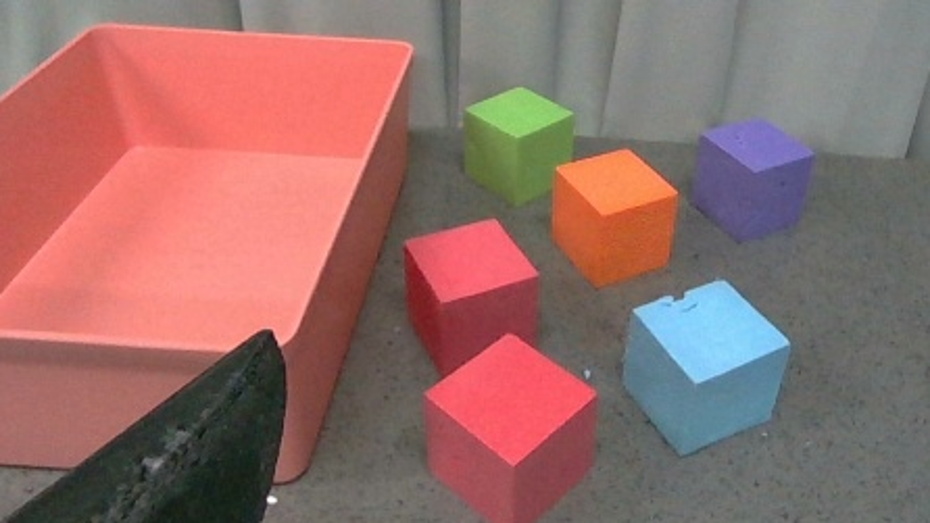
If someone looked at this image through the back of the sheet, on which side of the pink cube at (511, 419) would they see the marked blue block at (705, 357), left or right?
left

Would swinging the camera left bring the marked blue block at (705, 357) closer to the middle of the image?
no

